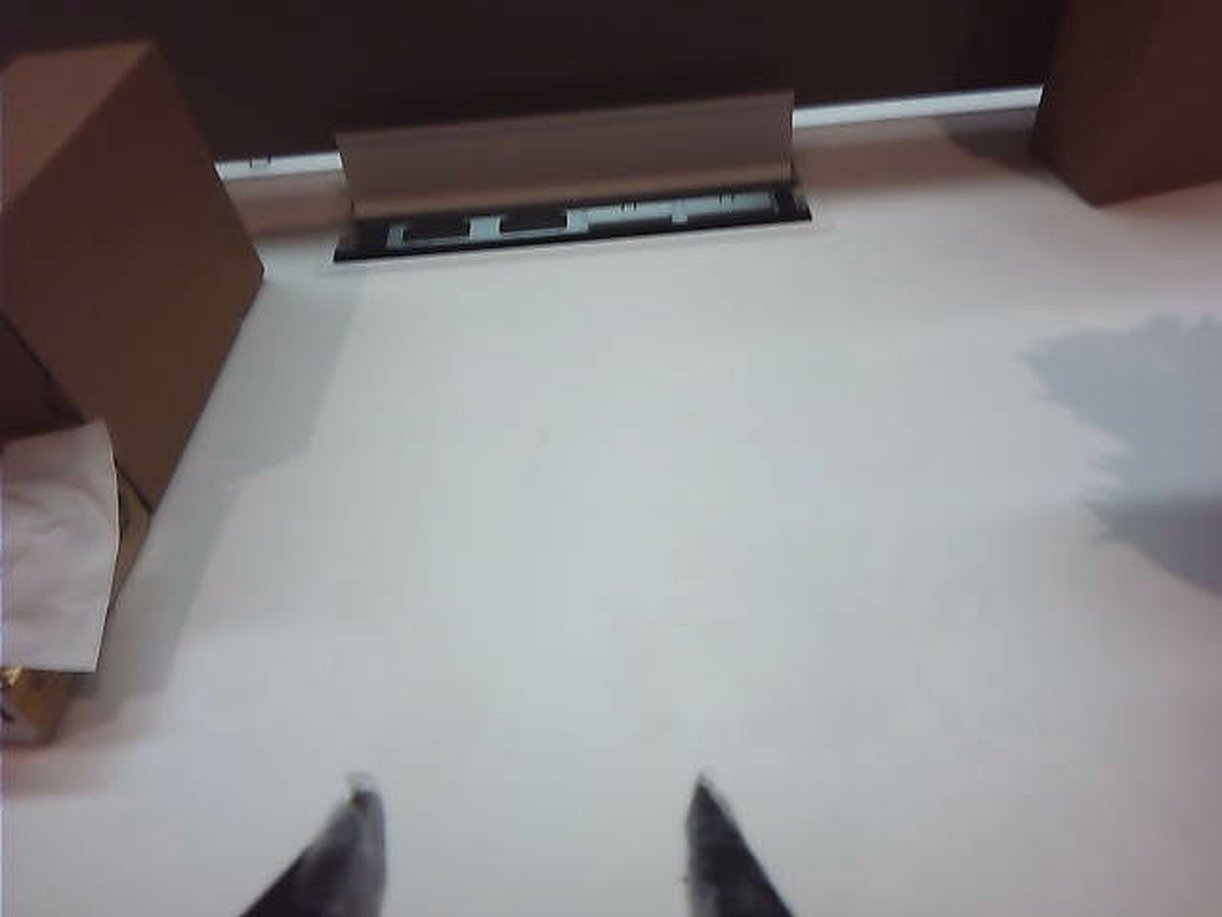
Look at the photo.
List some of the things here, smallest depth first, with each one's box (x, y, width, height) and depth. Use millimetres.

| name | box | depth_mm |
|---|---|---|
| white paper napkin | [0, 422, 118, 249] | 440 |
| brown cardboard box | [0, 44, 262, 693] | 496 |
| brown cardboard box | [1033, 0, 189, 204] | 599 |

